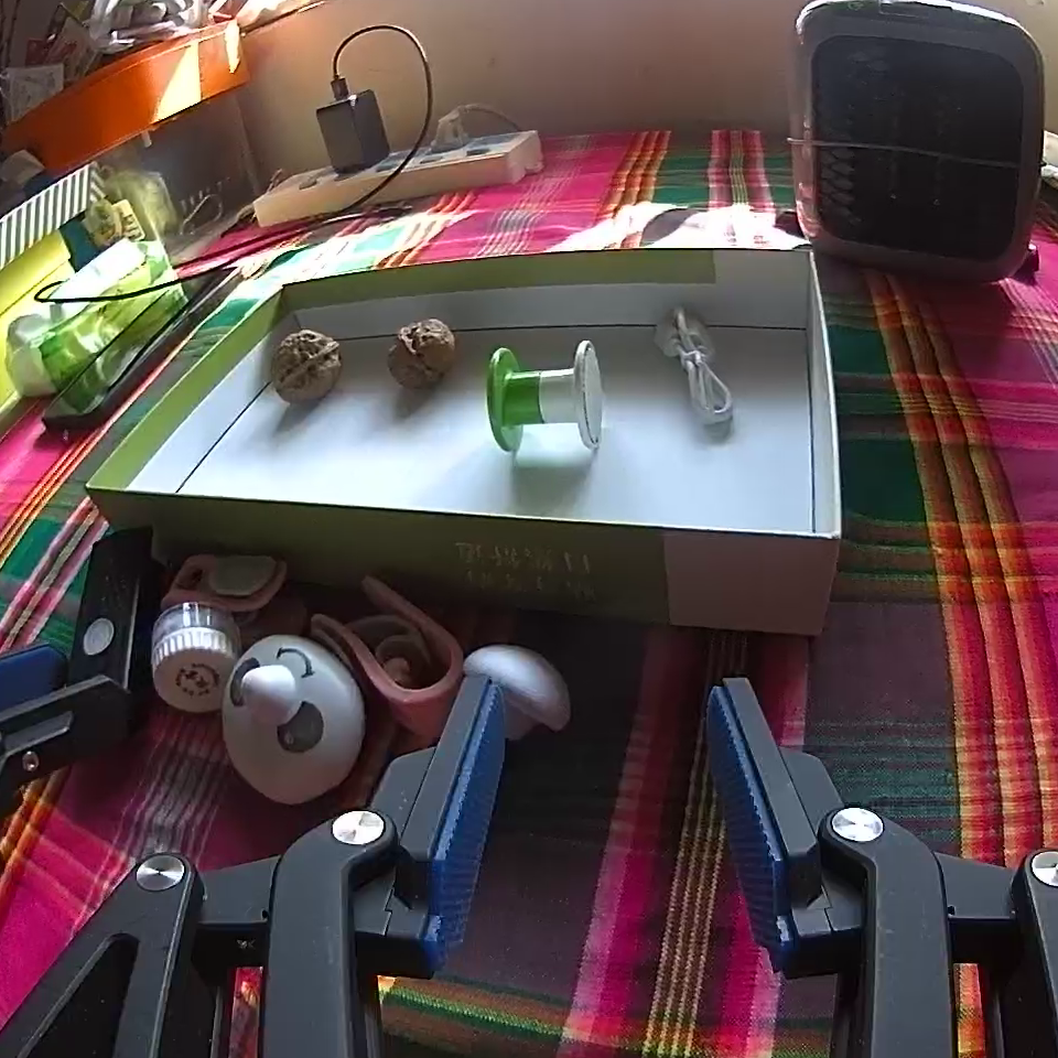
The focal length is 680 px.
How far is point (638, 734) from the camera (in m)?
0.15
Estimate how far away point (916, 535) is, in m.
0.18
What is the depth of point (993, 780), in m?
0.12
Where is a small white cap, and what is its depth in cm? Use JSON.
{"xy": [533, 690], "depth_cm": 13.6}
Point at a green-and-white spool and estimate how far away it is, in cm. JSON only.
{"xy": [521, 396], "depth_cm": 20.6}
